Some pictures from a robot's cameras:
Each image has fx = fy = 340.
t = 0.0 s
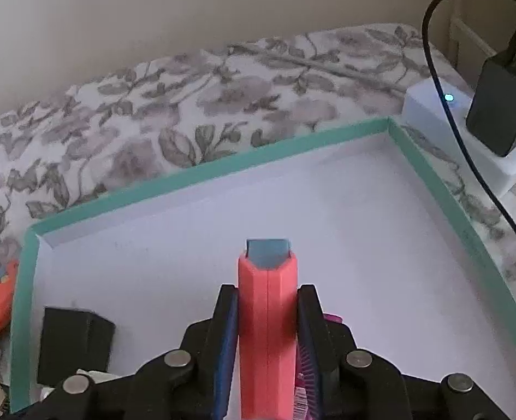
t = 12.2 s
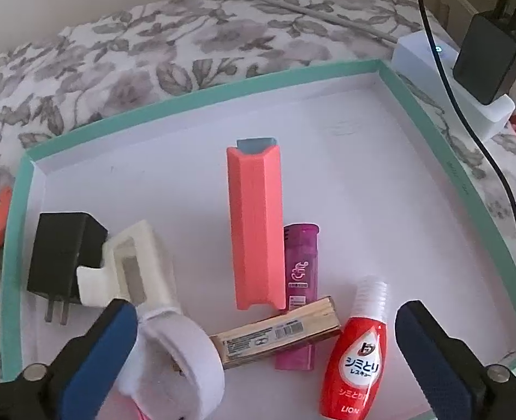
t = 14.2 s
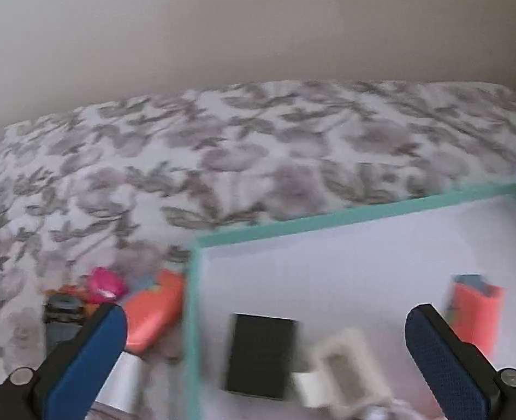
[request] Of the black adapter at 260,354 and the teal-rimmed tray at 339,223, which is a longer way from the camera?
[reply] the teal-rimmed tray
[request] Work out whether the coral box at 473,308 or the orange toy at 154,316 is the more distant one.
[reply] the orange toy
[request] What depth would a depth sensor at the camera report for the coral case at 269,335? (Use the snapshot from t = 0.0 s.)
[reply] 4 inches
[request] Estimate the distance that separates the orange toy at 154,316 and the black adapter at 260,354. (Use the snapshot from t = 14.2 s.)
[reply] 3 inches
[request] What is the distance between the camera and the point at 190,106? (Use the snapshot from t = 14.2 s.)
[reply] 17 inches
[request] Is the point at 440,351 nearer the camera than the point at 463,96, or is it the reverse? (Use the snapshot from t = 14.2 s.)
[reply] the point at 440,351
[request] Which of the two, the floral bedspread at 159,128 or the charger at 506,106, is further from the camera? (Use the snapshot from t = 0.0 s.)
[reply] the floral bedspread
